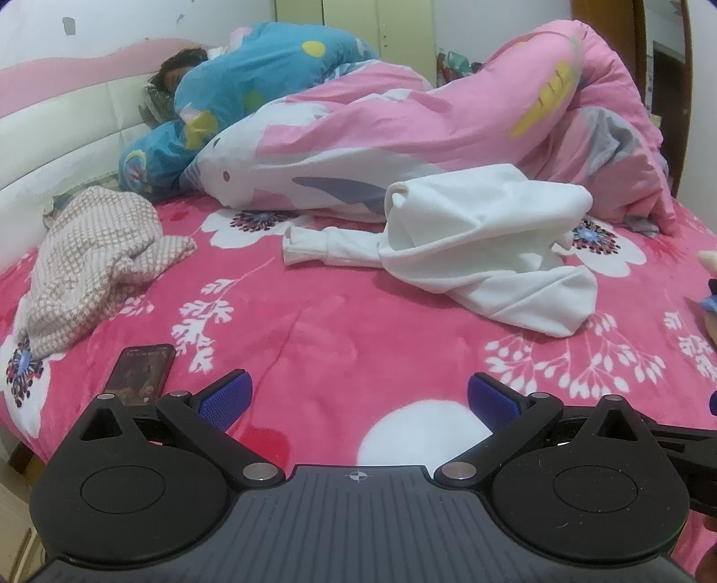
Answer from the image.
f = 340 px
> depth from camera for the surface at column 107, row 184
about 70 cm
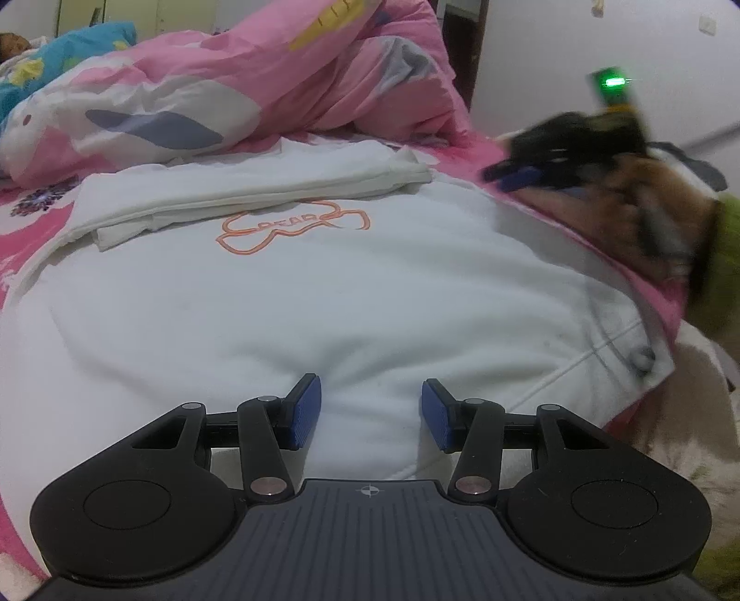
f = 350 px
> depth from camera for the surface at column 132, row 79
about 34 cm
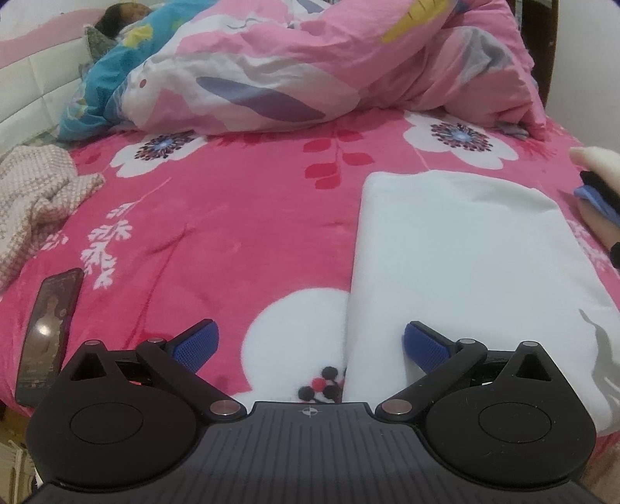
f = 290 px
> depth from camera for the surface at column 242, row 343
about 19 cm
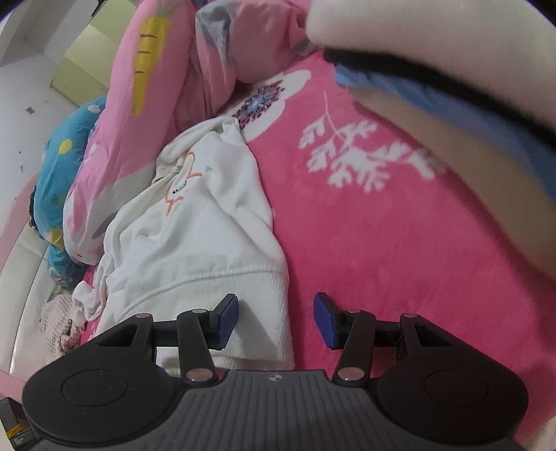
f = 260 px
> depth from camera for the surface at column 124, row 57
about 35 cm
